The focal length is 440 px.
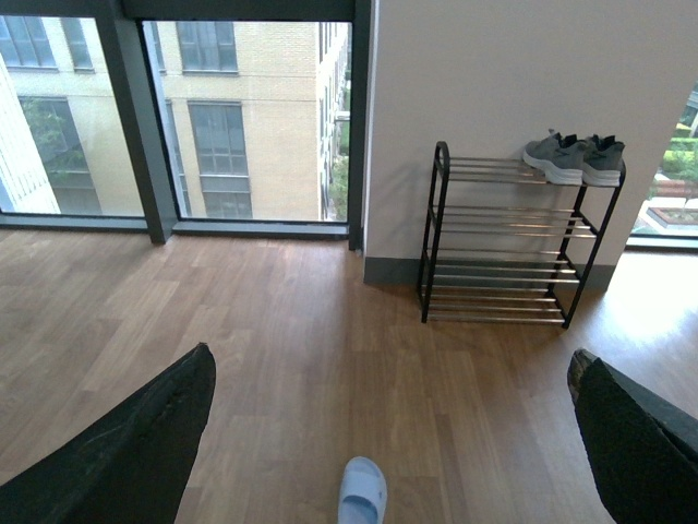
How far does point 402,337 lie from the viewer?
122.7 centimetres

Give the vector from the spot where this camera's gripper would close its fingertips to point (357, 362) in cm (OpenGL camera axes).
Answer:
(1.5, -23.0, -104.9)

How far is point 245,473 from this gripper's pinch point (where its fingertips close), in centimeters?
93.4

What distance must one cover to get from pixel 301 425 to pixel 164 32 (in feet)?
4.88

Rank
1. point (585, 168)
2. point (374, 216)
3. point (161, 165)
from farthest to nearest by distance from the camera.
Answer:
point (161, 165) → point (374, 216) → point (585, 168)

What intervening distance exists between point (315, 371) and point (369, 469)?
336 mm

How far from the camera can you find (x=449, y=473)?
89.4cm

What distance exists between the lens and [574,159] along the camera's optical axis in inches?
42.70

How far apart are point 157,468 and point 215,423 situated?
103.7cm

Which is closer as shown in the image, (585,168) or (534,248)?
(585,168)

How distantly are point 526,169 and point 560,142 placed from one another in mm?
119

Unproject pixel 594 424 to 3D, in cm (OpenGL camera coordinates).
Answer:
(5.1, -3.3, -9.0)

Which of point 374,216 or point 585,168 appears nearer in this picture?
point 585,168

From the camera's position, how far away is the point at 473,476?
0.89m

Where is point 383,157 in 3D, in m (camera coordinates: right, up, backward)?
(0.103, 0.320, -1.271)

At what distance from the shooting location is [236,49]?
5.232ft

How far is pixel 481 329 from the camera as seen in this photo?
1249mm

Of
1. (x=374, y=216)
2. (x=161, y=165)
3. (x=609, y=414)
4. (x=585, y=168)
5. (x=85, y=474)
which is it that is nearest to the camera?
(x=85, y=474)

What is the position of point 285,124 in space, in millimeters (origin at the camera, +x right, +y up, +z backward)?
(-249, 562, -1715)

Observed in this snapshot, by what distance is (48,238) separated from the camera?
1827mm

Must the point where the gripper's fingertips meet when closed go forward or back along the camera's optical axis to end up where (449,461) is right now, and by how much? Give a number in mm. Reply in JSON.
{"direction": "forward", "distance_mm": 814}

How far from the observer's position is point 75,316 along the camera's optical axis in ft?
4.57

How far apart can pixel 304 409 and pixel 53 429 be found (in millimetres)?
609

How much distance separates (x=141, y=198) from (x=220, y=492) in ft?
4.17

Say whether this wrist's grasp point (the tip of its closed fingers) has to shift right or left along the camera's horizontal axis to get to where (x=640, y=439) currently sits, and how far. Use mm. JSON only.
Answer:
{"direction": "right", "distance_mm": 44}

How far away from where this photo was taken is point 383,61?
1136 mm

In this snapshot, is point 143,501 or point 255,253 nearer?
point 143,501
